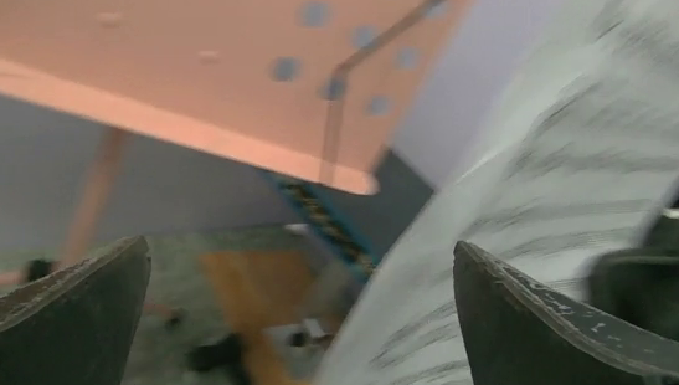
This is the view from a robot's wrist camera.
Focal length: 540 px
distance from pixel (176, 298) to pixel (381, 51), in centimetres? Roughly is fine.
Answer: 60 cm
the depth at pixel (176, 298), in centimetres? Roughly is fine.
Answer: 85 cm
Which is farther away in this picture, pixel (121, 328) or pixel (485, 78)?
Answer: pixel (485, 78)
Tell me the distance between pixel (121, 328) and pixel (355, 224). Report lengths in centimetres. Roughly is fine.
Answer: 54 cm
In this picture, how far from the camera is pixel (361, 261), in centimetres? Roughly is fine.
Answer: 64 cm
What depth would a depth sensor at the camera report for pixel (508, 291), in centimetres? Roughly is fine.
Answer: 11 cm
